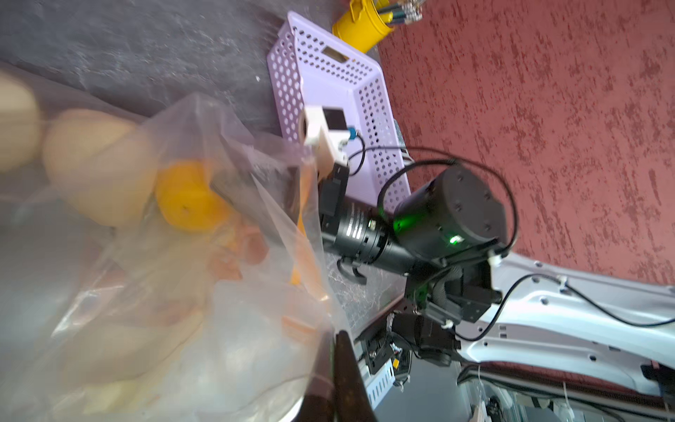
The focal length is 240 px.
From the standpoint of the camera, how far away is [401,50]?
746mm

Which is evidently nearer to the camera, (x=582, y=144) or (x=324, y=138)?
(x=324, y=138)

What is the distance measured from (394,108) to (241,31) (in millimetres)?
533

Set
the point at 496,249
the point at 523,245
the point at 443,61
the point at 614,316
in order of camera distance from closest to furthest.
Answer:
1. the point at 496,249
2. the point at 614,316
3. the point at 523,245
4. the point at 443,61

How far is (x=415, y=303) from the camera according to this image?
9.36 inches

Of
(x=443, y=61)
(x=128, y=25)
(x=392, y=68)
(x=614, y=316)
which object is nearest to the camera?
(x=614, y=316)

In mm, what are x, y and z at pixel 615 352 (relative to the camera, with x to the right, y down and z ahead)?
(314, 149, 264)

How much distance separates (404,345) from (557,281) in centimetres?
29.2

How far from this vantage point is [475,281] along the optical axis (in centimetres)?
22.7

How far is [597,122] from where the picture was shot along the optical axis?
1.598 ft

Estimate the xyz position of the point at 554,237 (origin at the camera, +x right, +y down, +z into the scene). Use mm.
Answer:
(510, 60, 549)

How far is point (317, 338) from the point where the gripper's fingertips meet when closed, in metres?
0.113

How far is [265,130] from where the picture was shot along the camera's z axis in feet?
1.228

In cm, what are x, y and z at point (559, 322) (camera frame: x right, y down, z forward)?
(20.8, 9.8, 21.9)

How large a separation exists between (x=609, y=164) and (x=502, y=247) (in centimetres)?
54.3

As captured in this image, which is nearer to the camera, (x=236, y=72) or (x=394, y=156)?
(x=236, y=72)

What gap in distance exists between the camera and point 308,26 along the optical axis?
1.221ft

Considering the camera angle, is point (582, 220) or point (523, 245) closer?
point (582, 220)

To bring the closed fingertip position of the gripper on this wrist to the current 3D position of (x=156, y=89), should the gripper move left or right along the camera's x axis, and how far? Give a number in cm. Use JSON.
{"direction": "left", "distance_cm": 21.0}

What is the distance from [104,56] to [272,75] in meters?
0.209

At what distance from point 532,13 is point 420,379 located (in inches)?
32.30

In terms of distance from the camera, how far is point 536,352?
310 mm

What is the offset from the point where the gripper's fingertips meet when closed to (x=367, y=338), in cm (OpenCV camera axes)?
(5.8, 17.0, 33.8)

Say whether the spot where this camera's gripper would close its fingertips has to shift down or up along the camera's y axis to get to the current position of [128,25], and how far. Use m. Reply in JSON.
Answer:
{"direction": "up", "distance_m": 0.247}

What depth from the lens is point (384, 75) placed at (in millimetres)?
792

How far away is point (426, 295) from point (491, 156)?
21.44 inches

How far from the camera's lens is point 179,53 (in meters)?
0.304
